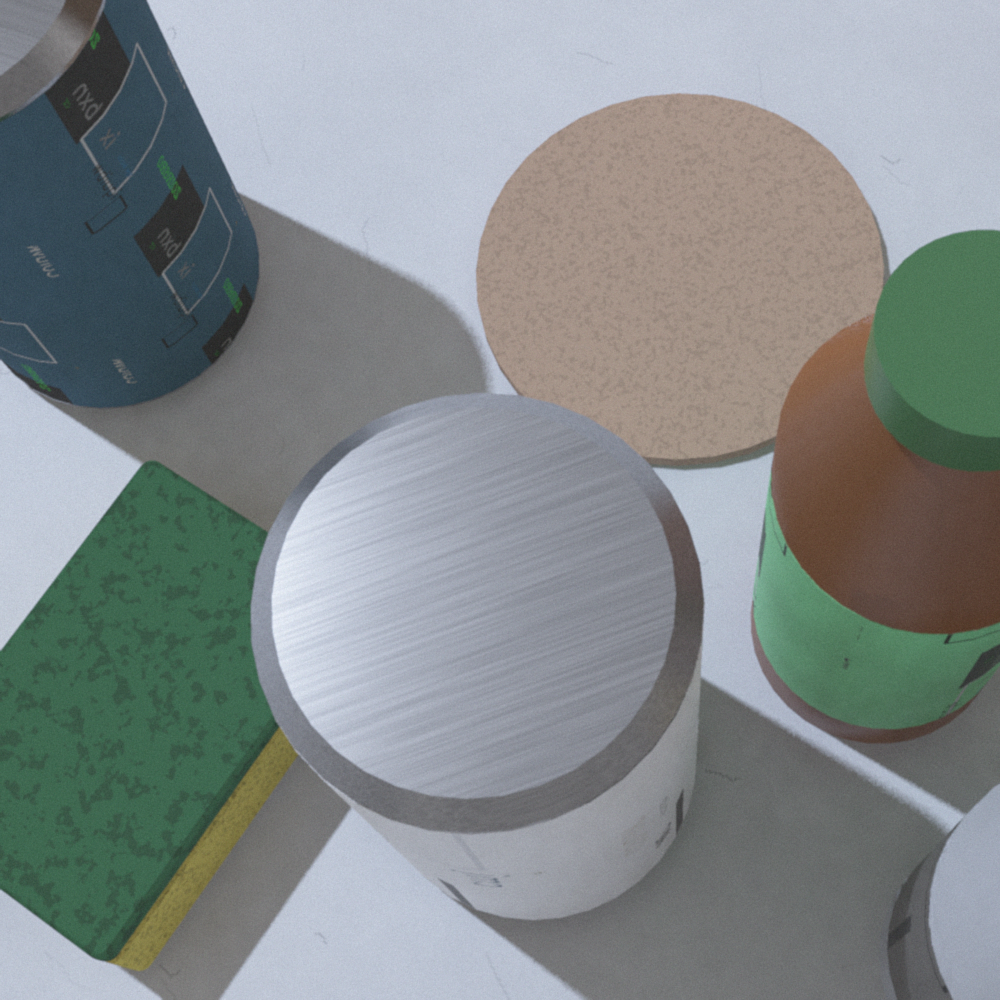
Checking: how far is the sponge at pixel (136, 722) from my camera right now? 34.5 cm.
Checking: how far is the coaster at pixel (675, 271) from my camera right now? 39.5 cm.
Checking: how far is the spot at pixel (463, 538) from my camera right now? 25.4 cm.
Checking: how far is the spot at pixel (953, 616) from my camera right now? 26.9 cm.
